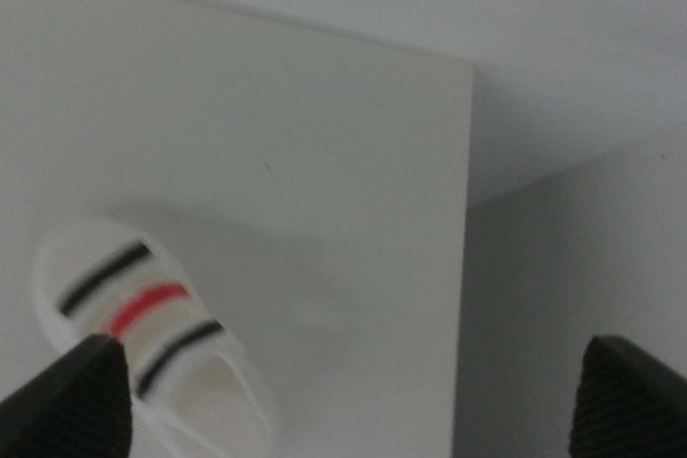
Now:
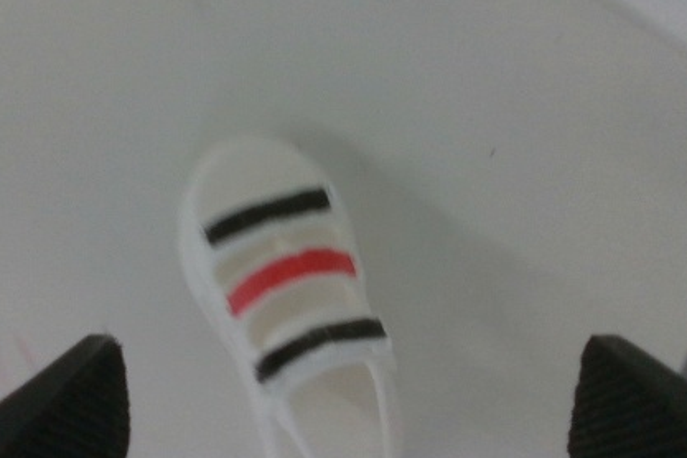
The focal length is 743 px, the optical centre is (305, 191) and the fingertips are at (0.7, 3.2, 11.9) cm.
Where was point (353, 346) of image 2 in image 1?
[202, 346]
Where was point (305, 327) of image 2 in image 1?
[161, 346]
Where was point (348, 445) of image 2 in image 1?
[231, 422]
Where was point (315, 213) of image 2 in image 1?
[140, 261]
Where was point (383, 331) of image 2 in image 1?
[220, 326]
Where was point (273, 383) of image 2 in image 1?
[152, 397]
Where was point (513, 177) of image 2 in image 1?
[289, 179]
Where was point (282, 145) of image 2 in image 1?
[99, 221]
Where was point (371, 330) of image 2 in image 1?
[210, 328]
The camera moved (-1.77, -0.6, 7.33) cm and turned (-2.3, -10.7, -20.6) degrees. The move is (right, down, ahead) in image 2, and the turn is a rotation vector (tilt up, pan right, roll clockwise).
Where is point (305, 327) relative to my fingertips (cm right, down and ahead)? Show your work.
Match in image 1: (161, 346)
Lens distortion: small
With the camera's turn undone = (161, 346) rotated by (2.3, 10.7, 20.6) degrees = (261, 278)
Disparity in y = 278 - 327 = -49 px
Pixels from centre = 278 - 191 = 87 px
Depth = (focal length * move down - pixels from centre * move ahead) / disparity = (743 * (-0.6) - 87 * 7.33) / (-49) = (-445.8 - 637.71) / (-49) = -1083.51 / (-49) = 22.1 cm
Right of the camera = (x - centre x) * depth / focal length = (305 - 305) * 22.1 / 743 = 0.0 cm
Down from the camera = (y - centre y) * depth / focal length = (327 - 191) * 22.1 / 743 = 4.0 cm
Offset = (right, down, depth) - fingertips = (0.0, 4.0, 22.1) - (0.7, 3.2, 11.9) = (-0.7, 0.8, 10.2) cm
Between the fingers? no
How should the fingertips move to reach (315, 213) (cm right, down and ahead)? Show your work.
Match in image 1: (140, 261)
Lens distortion: small
With the camera's turn undone = (140, 261) rotated by (2.3, 10.7, 20.6) degrees = (270, 194)
Disparity in x = 270 - 315 = -45 px
Pixels from centre = 270 - 305 = -35 px
Depth = (focal length * move right - pixels from centre * move ahead) / disparity = (743 * (-1.77) - (-35) * 7.33) / (-45) = (-1315.11 - (-256.55)) / (-45) = -1058.56 / (-45) = 23.5 cm
Right of the camera = (x - centre x) * depth / focal length = (315 - 305) * 23.5 / 743 = 0.3 cm
Down from the camera = (y - centre y) * depth / focal length = (213 - 191) * 23.5 / 743 = 0.7 cm
Offset = (right, down, depth) - fingertips = (0.3, 0.7, 23.5) - (0.7, 3.2, 11.9) = (-0.4, -2.5, 11.6) cm
Between the fingers? no
